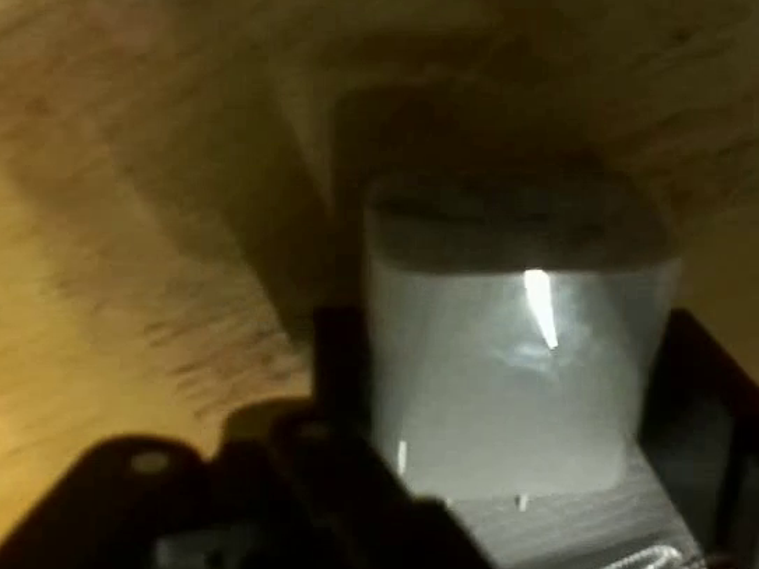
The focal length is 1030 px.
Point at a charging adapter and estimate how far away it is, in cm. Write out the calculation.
Pixel: (513, 390)
Endpoints: (522, 176), (522, 495)
Apparent size = 495 − 176 = 319 px
Physical size ≈ 4.8 cm
Distance from the camera = focal length × physical size / apparent size = 1030 × 4.8 / 319 = 15.5 cm
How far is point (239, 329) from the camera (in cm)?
17.2
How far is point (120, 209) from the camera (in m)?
0.157
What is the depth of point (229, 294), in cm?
16.8
